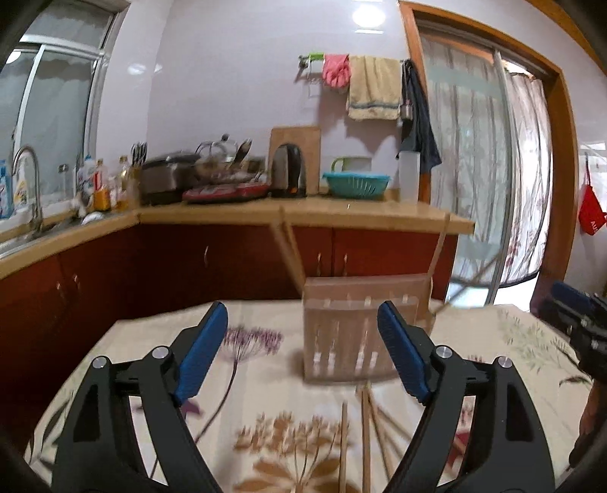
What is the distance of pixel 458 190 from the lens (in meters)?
1.19

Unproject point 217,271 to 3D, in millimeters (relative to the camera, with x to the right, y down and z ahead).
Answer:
(-281, 87, 732)

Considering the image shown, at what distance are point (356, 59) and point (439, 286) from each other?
41.90 inches

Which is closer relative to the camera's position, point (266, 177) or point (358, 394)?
point (358, 394)

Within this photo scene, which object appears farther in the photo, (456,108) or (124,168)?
(456,108)

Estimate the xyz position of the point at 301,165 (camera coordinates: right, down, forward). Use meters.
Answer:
(-0.008, -0.311, 0.876)

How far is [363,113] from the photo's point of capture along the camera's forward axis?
950mm

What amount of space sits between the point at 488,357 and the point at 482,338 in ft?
0.21

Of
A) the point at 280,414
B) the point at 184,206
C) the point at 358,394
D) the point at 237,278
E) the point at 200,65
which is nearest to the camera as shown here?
the point at 280,414

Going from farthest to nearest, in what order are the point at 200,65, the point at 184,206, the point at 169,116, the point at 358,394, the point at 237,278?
the point at 169,116
the point at 200,65
the point at 184,206
the point at 237,278
the point at 358,394

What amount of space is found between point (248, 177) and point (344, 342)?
79.0 centimetres

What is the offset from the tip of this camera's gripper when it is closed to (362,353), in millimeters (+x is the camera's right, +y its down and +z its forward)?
(77, 105, 142)

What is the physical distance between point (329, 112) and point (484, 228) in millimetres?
1202

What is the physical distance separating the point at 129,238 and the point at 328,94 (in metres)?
1.12

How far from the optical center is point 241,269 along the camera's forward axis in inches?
28.08

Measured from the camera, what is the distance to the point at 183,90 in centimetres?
111.7

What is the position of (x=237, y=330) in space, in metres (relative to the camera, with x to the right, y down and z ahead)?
(-0.128, 0.167, 0.423)

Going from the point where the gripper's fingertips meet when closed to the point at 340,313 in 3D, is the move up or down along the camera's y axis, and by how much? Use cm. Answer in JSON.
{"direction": "down", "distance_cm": 4.2}

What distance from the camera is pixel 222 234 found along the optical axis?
69.1cm

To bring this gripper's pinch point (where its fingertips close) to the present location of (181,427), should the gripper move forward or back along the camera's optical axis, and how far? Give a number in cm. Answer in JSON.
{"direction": "back", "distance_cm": 8.7}

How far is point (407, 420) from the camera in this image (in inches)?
8.53

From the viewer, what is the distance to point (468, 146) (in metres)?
1.11

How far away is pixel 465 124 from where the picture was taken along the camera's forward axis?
1078 mm

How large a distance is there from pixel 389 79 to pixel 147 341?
132.1 centimetres

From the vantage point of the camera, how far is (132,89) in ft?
3.22

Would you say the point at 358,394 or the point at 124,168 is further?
the point at 124,168

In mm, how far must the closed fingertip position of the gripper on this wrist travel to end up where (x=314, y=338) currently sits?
158
